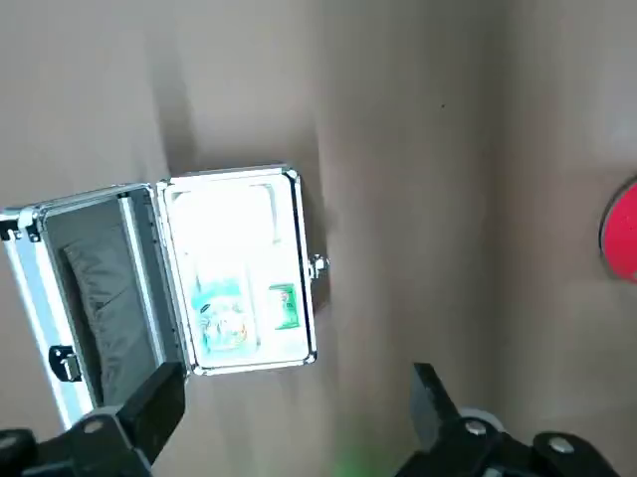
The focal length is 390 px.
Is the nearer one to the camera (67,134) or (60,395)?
(60,395)

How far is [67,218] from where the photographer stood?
0.336 m

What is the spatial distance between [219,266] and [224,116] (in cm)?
20.8

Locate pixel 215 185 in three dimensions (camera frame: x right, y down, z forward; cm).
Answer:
(-12.0, -6.7, 44.1)

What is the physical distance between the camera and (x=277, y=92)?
1.725 feet

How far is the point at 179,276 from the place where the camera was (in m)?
0.473

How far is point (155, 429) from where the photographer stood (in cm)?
11.9

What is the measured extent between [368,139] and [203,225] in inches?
10.24

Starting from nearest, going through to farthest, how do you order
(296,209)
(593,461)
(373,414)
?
(593,461) → (296,209) → (373,414)

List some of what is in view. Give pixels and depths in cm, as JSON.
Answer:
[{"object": "silver case", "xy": [238, 268], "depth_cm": 49.1}]

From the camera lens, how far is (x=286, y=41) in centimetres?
51.0

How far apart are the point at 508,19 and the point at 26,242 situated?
61.0 centimetres

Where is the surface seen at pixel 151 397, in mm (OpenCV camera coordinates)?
(-50, 46, 114)

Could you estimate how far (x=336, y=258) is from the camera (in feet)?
1.943

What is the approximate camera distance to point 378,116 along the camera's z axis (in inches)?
21.36

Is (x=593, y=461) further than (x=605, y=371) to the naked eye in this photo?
No

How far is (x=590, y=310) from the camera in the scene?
2.118 feet

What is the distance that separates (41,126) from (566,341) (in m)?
0.876
